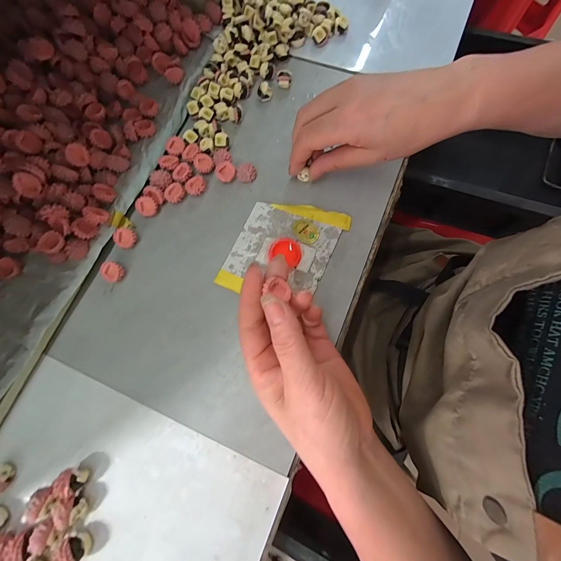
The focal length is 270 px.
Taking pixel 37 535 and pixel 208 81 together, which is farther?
pixel 208 81

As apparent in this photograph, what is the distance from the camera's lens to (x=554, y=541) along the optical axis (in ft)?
0.447

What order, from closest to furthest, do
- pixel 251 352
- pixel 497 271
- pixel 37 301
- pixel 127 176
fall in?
1. pixel 251 352
2. pixel 497 271
3. pixel 37 301
4. pixel 127 176

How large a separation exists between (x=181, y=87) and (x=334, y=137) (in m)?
0.198

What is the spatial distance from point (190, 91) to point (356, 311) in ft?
1.104

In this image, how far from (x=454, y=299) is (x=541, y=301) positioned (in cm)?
7.6

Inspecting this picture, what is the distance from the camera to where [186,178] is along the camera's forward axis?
27.9 centimetres

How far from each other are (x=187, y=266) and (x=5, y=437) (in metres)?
0.209

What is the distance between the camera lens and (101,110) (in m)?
0.277

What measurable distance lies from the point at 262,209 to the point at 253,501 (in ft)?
0.826

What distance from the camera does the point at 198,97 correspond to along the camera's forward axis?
299 mm

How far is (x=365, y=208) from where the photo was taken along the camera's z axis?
267mm

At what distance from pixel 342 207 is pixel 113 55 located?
28.9cm

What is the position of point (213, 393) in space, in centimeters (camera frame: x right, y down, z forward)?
(-5.8, 9.8, 23.6)

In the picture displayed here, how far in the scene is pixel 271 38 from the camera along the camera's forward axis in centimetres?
30.4

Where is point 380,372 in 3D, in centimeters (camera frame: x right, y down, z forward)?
(12.8, 11.8, 34.7)

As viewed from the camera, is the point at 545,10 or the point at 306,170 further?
the point at 545,10

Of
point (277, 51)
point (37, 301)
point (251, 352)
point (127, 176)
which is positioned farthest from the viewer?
point (277, 51)

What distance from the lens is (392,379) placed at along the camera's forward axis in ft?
1.112

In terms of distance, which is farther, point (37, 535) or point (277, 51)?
point (277, 51)

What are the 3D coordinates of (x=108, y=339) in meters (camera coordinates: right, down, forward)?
(-0.161, 0.055, 0.253)

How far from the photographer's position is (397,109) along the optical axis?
19.4 cm

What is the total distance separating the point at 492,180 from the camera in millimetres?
620
